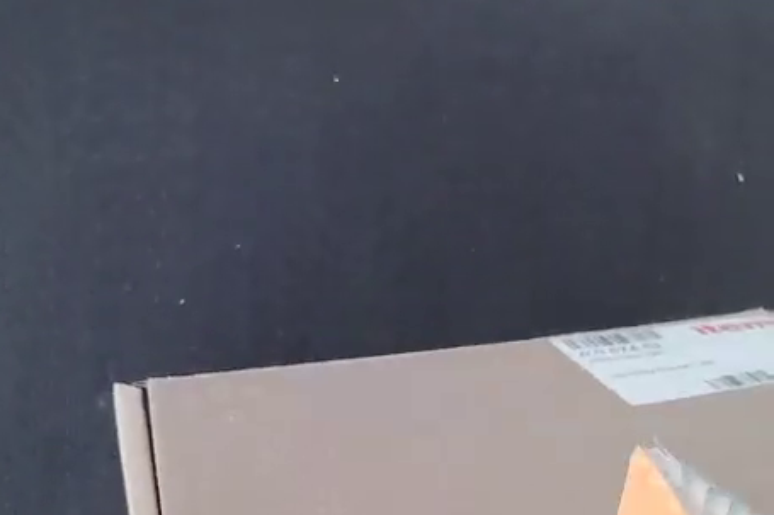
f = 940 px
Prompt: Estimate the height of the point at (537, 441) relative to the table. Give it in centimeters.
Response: 10.0

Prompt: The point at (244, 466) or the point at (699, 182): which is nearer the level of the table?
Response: point at (699, 182)

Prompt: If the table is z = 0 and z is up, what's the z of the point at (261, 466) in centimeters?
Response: 9.8

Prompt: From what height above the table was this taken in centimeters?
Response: 28.3

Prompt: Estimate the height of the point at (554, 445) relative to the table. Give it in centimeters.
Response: 10.0

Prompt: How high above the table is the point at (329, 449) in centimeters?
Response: 9.8

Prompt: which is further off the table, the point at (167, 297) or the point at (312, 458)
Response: point at (312, 458)

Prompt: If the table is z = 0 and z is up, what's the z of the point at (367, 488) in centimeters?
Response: 10.0

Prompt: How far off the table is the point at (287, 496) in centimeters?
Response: 9.9

